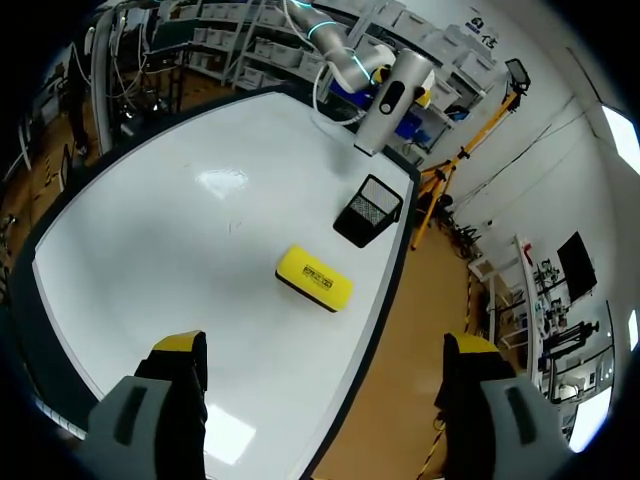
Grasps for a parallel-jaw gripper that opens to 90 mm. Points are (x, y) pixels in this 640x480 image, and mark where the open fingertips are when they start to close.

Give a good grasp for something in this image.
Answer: [[313, 312], [334, 267]]

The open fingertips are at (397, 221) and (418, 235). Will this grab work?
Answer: No

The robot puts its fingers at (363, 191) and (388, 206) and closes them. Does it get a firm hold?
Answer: No

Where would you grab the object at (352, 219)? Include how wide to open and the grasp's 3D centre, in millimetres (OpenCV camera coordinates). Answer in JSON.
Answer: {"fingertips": [[348, 198], [391, 228]], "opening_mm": 90, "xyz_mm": [75, -52, 341]}

